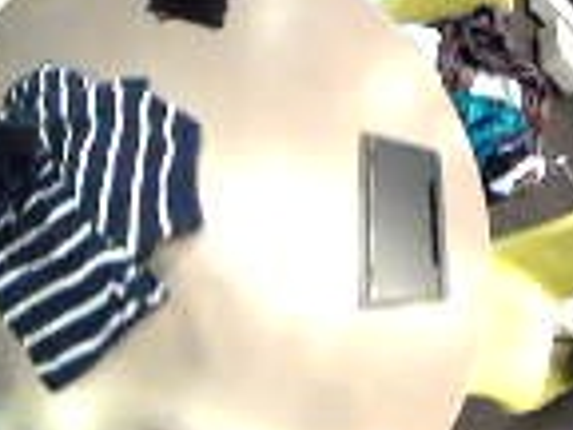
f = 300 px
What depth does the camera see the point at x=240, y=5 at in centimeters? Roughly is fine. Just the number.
39
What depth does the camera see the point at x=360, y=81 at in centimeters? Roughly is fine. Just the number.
41
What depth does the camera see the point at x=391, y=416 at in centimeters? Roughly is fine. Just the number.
31
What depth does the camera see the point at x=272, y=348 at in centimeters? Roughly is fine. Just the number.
31
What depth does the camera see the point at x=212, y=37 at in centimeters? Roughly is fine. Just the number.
37
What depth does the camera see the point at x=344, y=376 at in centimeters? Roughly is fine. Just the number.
32
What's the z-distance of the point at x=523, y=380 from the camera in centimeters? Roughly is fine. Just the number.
65
